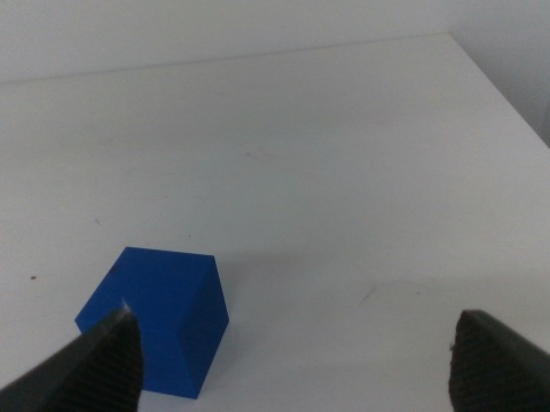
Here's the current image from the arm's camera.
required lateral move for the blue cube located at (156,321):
Left.
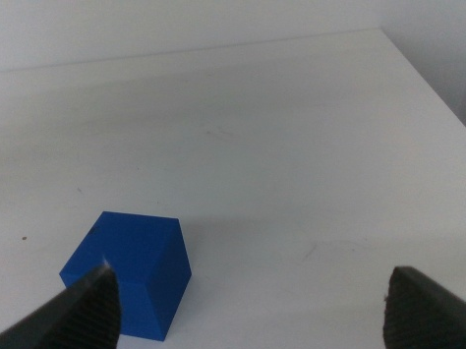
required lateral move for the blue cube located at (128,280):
Left.
